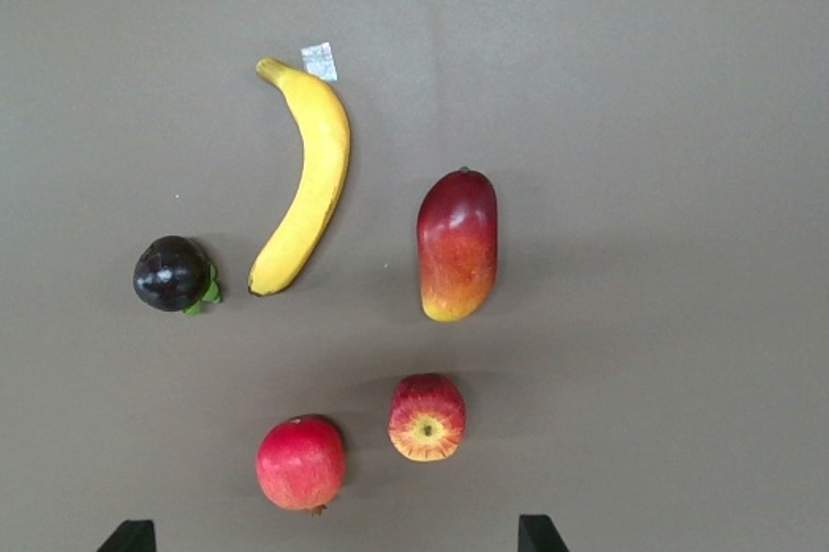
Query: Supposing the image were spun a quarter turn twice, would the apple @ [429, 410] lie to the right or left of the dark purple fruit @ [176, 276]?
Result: Left
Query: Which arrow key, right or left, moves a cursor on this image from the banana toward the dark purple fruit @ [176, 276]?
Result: Left
